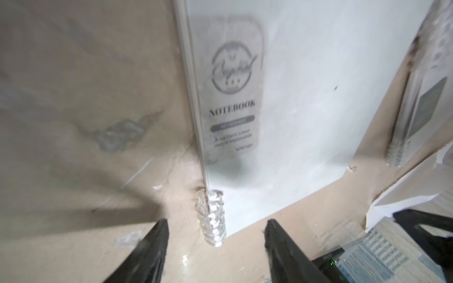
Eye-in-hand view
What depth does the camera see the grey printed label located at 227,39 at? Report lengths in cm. That's 6 cm.
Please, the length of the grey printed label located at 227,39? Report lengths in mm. I make the grey printed label located at 227,39 about 60 mm.
